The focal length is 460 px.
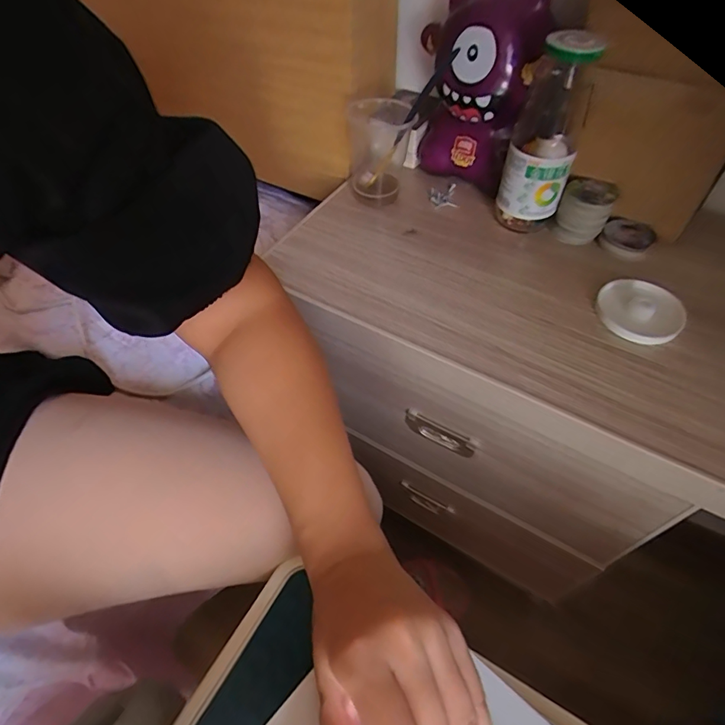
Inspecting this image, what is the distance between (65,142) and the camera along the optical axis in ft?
0.700

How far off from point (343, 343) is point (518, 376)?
166 mm

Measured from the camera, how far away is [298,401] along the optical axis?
0.296 meters

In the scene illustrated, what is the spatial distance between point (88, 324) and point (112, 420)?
21.7 centimetres

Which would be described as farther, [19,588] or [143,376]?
[143,376]

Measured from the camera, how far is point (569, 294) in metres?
0.409

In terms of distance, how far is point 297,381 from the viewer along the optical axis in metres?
0.300

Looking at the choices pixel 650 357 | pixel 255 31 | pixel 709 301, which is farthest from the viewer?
pixel 255 31

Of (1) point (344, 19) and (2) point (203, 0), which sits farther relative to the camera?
(2) point (203, 0)

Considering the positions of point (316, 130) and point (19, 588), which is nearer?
point (19, 588)

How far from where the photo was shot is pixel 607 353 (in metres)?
0.378

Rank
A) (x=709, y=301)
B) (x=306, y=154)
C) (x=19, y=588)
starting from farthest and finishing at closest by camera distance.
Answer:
(x=306, y=154) > (x=709, y=301) > (x=19, y=588)

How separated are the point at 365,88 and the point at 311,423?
467mm

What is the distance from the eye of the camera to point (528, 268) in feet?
1.452

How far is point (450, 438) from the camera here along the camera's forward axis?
1.514 ft

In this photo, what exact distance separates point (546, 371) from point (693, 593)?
2.148 ft

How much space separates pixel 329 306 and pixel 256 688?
1.157ft

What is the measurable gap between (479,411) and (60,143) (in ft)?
1.119

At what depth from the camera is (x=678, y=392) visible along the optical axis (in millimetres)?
351

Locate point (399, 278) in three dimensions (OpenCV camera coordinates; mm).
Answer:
(35, -80, 438)

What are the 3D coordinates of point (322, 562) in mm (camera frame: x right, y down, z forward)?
(-23, 116, 266)

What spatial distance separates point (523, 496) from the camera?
46.8 cm

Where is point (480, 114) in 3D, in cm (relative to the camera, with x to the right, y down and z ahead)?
(11.4, -23.9, 44.4)
